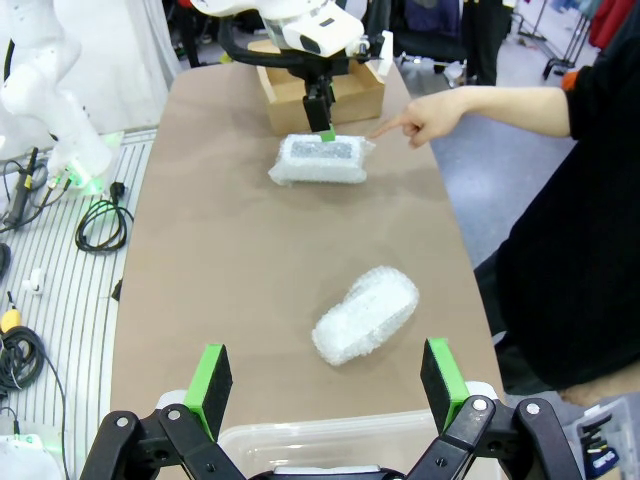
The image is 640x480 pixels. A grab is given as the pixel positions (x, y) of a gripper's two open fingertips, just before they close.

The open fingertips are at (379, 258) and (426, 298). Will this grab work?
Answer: No

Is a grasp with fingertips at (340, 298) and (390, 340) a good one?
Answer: Yes

